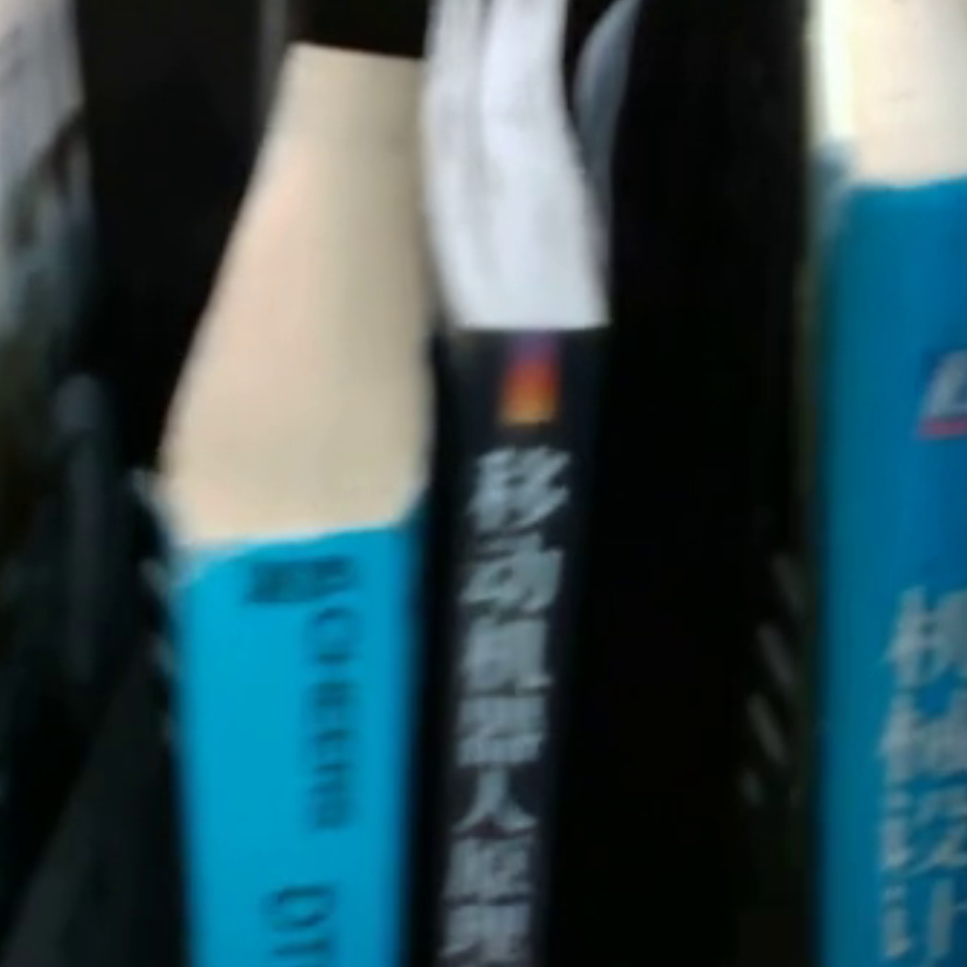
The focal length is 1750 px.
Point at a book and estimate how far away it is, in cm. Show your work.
Position in the image: (299, 421)
Endpoints: (178, 706), (412, 717)
Size in pixels = √((412 - 178)² + (717 - 706)²) = 234 px
True size ≈ 2.2 cm
Distance = focal length · true size / size in pixels = 1750 · 2.2 / 234 = 16.5 cm
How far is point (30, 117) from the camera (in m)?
0.305
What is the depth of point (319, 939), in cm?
17.9
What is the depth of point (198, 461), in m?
0.161
